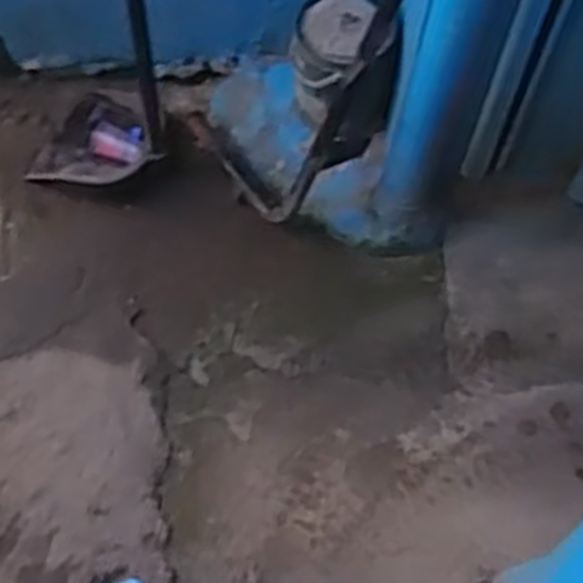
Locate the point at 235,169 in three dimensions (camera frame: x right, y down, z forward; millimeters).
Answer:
(-102, -223, 1772)

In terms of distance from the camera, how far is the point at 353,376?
5.242 ft

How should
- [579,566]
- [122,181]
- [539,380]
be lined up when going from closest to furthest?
[579,566] → [539,380] → [122,181]

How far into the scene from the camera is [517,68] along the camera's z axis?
1455 millimetres

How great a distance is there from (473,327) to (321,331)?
25.1cm

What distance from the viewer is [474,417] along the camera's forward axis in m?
1.546

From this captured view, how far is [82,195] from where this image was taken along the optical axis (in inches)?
70.62

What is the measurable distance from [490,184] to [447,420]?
436mm

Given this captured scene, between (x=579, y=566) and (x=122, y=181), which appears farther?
(x=122, y=181)

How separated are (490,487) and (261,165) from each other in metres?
0.703

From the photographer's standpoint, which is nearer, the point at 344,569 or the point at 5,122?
the point at 344,569

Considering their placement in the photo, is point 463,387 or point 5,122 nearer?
point 463,387

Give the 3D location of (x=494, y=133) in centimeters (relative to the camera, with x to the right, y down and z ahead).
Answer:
(33.0, -25.7, 158.0)

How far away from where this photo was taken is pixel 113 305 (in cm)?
166.3

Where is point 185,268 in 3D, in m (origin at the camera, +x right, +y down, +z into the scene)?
(-0.186, -0.041, 1.710)

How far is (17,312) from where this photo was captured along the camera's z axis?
1.640 metres

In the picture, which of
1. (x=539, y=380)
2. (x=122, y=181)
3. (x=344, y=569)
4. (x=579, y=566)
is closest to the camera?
(x=579, y=566)

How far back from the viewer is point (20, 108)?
6.179 feet

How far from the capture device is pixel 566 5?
1.330 metres

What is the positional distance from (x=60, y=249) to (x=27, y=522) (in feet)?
1.600

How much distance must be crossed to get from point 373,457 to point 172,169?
25.13 inches

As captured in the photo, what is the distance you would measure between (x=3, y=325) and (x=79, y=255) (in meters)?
0.184

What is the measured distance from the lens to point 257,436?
1.547 m
